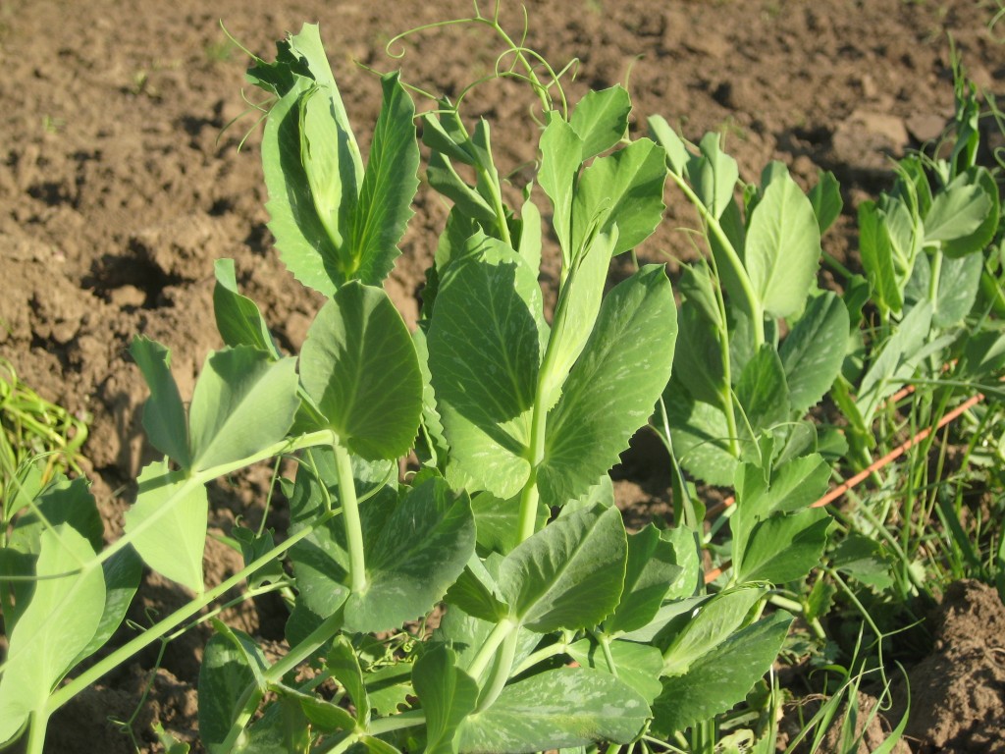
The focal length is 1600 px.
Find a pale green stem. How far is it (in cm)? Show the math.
Location: (171, 622)
Opposite edges: (44, 709), (336, 511)
Size in the image = √((336 − 44)² + (709 − 511)²) = 353 px
Physical size ≈ 9.3 cm
Distance from the camera = focal length × physical size / size in the image = 1600 × 9.3 / 353 = 42.2 cm
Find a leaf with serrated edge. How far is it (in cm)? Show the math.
Location: (170, 525)
Opposite edges: (156, 461), (184, 585)
Size in the image = √((184 − 156)² + (585 − 461)²) = 127 px
Physical size ≈ 3.5 cm
Distance from the camera = focal length × physical size / size in the image = 1600 × 3.5 / 127 = 44.1 cm
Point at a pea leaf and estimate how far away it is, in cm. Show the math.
Location: (363, 372)
Opposite edges: (343, 286), (385, 457)
Size in the image = √((385 − 343)² + (457 − 286)²) = 176 px
Physical size ≈ 4.7 cm
Distance from the camera = focal length × physical size / size in the image = 1600 × 4.7 / 176 = 42.7 cm
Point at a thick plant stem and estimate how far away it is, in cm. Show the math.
Location: (351, 518)
Opposite edges: (338, 441), (360, 593)
Size in the image = √((360 − 338)² + (593 − 441)²) = 154 px
Physical size ≈ 4.3 cm
Distance from the camera = focal length × physical size / size in the image = 1600 × 4.3 / 154 = 44.7 cm
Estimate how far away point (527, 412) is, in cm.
47.9
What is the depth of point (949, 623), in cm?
61.0
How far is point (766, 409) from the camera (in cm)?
61.1
